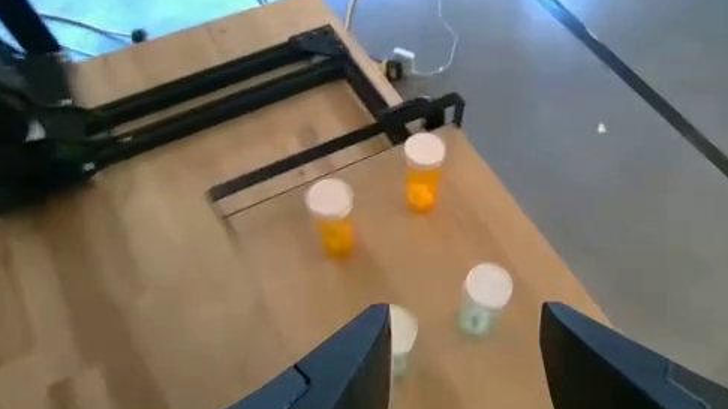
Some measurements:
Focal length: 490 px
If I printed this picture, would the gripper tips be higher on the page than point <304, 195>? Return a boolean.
false
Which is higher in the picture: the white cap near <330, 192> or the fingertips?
the white cap near <330, 192>
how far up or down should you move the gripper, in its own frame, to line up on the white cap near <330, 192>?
down by 2.1 cm
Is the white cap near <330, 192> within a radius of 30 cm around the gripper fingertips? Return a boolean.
true
